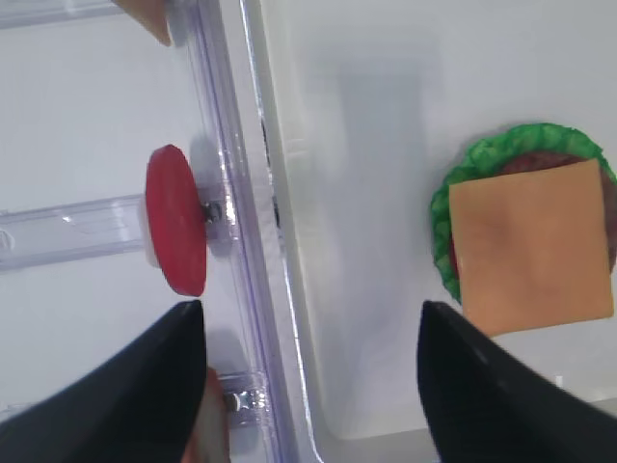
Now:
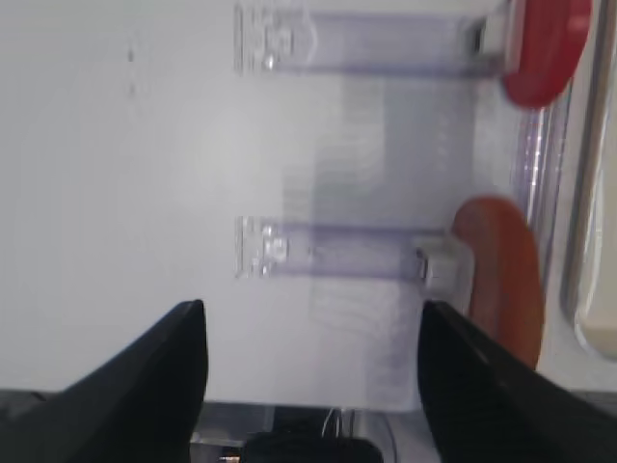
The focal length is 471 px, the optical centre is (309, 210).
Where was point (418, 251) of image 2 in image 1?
hidden
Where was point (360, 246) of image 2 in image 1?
hidden
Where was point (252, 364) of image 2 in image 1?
out of view
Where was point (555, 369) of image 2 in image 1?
out of view
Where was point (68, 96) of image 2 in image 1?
out of view
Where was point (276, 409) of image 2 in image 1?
out of view
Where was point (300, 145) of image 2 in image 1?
[45, 326]
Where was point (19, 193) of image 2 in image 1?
out of view
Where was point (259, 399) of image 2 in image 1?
out of view
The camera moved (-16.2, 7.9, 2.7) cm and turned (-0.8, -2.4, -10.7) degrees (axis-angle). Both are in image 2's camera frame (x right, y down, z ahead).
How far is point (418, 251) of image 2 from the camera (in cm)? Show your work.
In image 1: hidden, so can't triangulate
Depth ≈ 27.4 cm
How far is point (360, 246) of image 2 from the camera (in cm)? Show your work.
In image 1: hidden, so can't triangulate
Depth ≈ 29.7 cm
